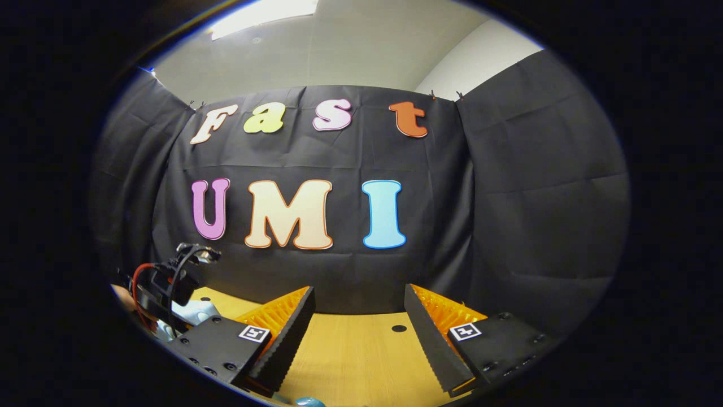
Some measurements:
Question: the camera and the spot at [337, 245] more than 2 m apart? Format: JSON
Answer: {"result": false}

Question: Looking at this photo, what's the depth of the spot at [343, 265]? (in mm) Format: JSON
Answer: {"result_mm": 662}

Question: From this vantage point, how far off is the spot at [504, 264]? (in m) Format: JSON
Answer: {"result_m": 0.569}

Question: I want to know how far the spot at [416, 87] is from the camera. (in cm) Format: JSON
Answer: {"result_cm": 195.9}

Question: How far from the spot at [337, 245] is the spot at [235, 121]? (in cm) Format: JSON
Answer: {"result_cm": 96.5}

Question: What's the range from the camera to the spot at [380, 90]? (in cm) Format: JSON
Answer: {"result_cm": 87.8}

